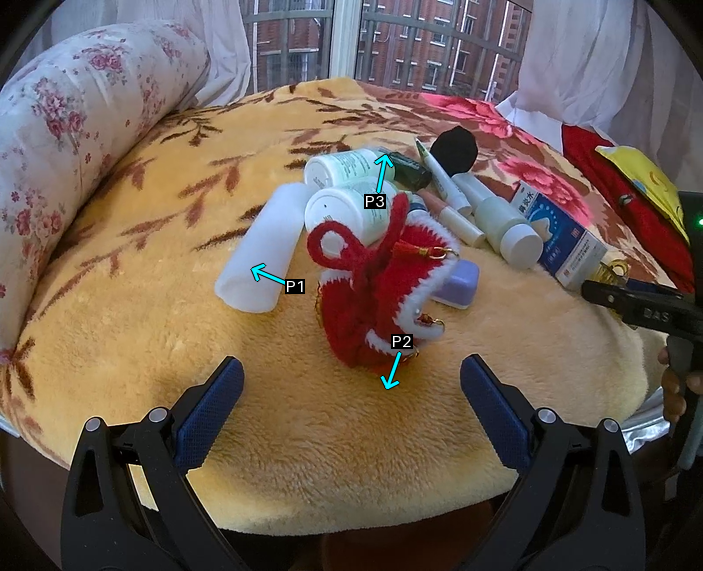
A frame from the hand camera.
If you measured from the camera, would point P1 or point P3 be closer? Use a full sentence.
In the comparison between point P1 and point P3, the closer to the camera is point P1.

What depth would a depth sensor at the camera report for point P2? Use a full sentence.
The z-distance from the camera to point P2 is 11.5 cm.

